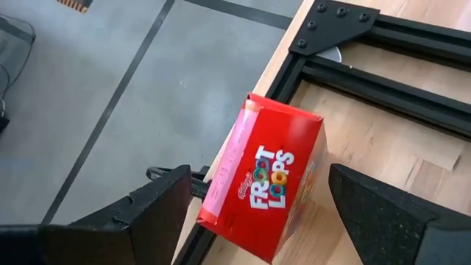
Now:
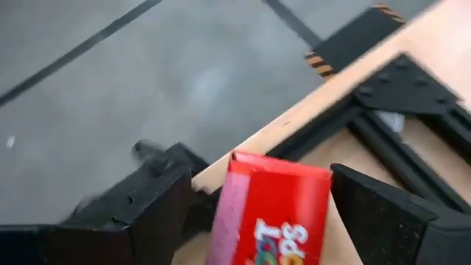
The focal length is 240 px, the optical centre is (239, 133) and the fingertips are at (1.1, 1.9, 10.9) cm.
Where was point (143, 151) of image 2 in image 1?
[152, 174]
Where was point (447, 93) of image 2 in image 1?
[366, 10]
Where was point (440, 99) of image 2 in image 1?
[362, 18]
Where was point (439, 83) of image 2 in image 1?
[356, 6]
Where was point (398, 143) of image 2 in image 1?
[347, 71]
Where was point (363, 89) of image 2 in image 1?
[298, 43]
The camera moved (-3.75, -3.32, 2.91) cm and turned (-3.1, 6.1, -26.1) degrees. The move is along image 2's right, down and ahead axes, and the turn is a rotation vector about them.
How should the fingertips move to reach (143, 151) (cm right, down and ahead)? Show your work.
Match in image 1: (152, 174)
Lens distortion: small
Corrected for the turn = (152, 174) rotated by (3.1, -6.1, 26.1) degrees = (116, 113)
Parallax in y = 113 - 151 = -38 px
Pixels from centre = 113 - 133 = -20 px
Depth = (focal length * move down - pixels from centre * move ahead) / parallax = (240 * (-3.32) - (-20) * 2.91) / (-38) = (-796.8 - (-58.2)) / (-38) = -738.6 / (-38) = 19.4 cm
Right of the camera = (x - centre x) * depth / focal length = (143 - 239) * 19.4 / 240 = -7.8 cm
Down from the camera = (y - centre y) * depth / focal length = (151 - 133) * 19.4 / 240 = 1.5 cm
From the fingertips = (right, down, depth) - fingertips = (-7.8, 1.5, 19.4) - (1.1, 1.9, 10.9) = (-8.9, -0.4, 8.5) cm
Between the fingers? no
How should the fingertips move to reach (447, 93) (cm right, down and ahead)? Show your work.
Match in image 1: (366, 10)
Lens distortion: small
Corrected for the turn = (366, 10) rotated by (3.1, -6.1, 26.1) degrees = (379, 63)
Parallax in x = 379 - 447 = -68 px
Pixels from centre = 379 - 239 = 140 px
Depth = (focal length * move right - pixels from centre * move ahead) / parallax = (240 * (-3.75) - 140 * 2.91) / (-68) = (-900 - 407.4) / (-68) = -1307.4 / (-68) = 19.2 cm
Right of the camera ~ 16.8 cm
Down from the camera ~ -3.2 cm
From the fingertips = (right, down, depth) - fingertips = (16.8, -3.2, 19.2) - (1.1, 1.9, 10.9) = (15.7, -5.1, 8.3) cm
Between the fingers? no
